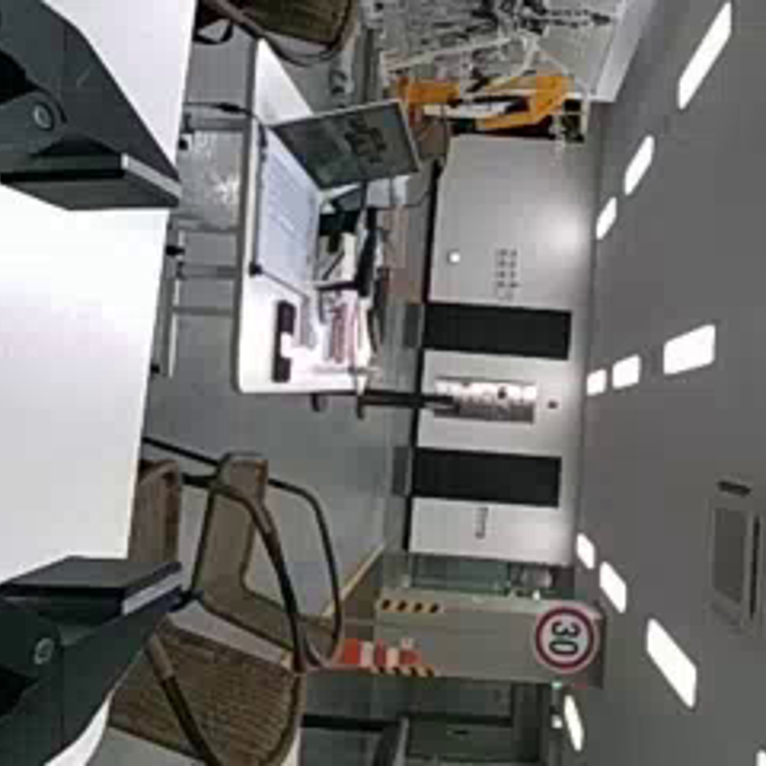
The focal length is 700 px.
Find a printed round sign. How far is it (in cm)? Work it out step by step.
Pixel: (563, 633)
Opposite edges: (566, 608), (566, 671)
Apparent size = 671 - 608 = 63 px
Physical size ~ 42.8 cm
Distance = focal length * physical size / apparent size = 700 * 42.8 / 63 = 475.6 cm
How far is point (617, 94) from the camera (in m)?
8.370
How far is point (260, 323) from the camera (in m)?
1.223
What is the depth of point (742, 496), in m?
4.139
